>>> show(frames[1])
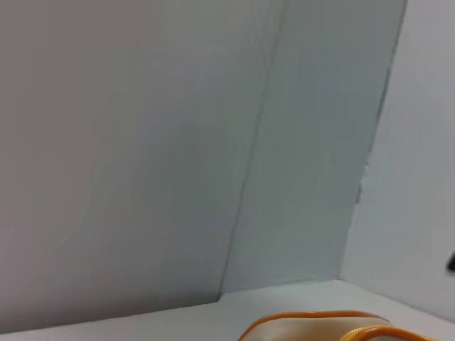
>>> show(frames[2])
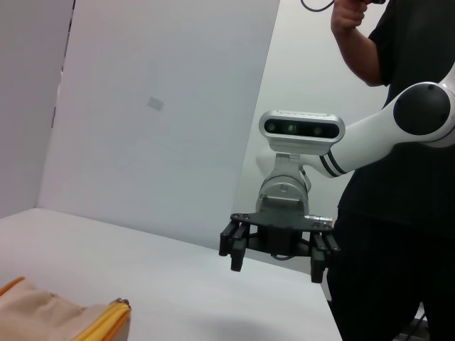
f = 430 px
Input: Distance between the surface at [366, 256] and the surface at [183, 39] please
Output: About 571 mm
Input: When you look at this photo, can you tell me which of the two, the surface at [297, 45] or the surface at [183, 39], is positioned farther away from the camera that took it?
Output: The surface at [297, 45]
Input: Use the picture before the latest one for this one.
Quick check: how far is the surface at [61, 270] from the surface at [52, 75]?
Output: About 198 mm
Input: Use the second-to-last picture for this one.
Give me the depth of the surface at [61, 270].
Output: About 452 mm
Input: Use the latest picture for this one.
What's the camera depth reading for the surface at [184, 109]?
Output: About 893 mm
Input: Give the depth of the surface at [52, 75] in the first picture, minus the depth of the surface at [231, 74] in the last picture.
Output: -471 mm
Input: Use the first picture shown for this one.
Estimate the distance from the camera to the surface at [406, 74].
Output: About 932 mm
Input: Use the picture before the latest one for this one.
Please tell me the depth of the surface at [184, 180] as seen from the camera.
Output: About 552 mm
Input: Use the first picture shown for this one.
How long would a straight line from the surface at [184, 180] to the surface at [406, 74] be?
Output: About 623 mm
